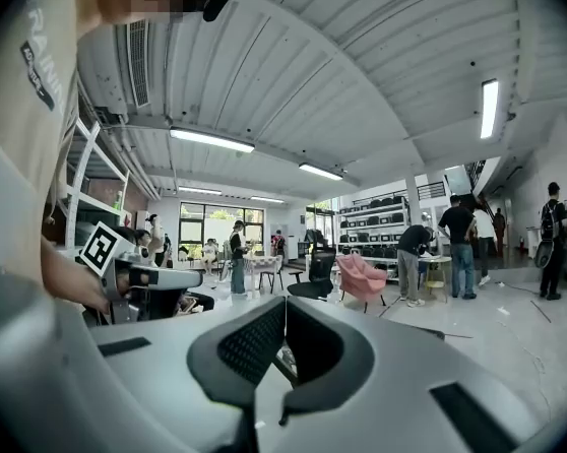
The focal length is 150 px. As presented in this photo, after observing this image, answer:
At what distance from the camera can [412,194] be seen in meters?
3.052

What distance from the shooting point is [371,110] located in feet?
5.404

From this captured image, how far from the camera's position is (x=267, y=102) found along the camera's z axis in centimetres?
166.9

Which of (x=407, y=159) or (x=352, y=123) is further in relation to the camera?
(x=407, y=159)

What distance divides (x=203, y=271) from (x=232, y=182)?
3.264 meters

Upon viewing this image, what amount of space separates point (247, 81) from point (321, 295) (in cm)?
277.8

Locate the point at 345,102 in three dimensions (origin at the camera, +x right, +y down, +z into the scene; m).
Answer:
(0.815, -1.636, 1.592)

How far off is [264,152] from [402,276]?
10.712 ft

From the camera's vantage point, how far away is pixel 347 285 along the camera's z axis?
2.198m

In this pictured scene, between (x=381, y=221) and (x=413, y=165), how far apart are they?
165.7 centimetres

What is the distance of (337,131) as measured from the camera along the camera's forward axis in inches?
86.73

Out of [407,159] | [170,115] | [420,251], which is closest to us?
[170,115]

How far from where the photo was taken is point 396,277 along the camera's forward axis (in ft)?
9.780

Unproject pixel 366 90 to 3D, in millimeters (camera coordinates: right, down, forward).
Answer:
(1002, -1652, 1350)

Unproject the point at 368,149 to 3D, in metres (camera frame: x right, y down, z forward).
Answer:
(1.684, -1.524, 2.619)

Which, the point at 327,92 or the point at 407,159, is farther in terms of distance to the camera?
the point at 407,159

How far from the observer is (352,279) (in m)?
2.096

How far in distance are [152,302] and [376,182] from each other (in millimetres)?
4817

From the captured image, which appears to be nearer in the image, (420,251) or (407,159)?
(420,251)

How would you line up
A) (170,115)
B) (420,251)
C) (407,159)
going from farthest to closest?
(407,159)
(420,251)
(170,115)

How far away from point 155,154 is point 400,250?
5.041 metres

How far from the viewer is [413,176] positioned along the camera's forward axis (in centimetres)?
299.6

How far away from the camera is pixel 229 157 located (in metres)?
3.050
